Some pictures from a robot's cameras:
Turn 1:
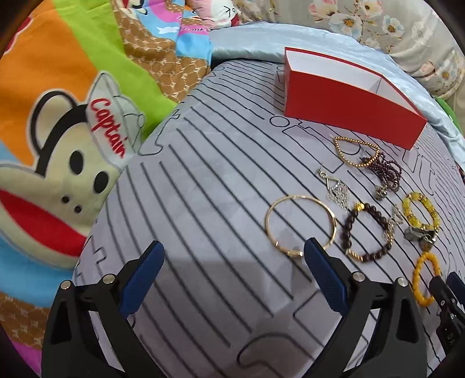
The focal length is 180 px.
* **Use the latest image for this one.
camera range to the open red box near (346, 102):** 0.166 m
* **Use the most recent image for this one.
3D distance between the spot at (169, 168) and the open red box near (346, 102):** 0.218 m
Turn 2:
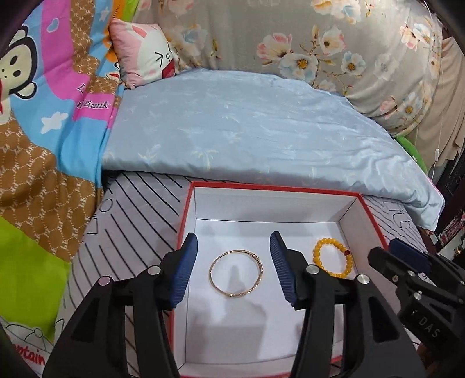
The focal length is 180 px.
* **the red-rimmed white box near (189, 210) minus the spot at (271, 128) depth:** -0.212 m
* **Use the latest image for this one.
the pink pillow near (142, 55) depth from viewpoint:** 0.497 m
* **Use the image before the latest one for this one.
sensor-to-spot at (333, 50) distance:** 0.400 m
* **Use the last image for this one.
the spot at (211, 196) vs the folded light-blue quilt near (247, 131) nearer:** The spot at (211, 196)
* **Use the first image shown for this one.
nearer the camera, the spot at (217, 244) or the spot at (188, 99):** The spot at (217, 244)
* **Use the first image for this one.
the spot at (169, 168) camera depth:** 0.172 m
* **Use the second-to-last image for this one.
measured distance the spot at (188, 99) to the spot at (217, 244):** 0.223 m
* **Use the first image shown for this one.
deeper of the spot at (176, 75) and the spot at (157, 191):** The spot at (176, 75)
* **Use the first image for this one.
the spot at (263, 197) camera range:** 0.150 m
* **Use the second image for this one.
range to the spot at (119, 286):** 0.066 m
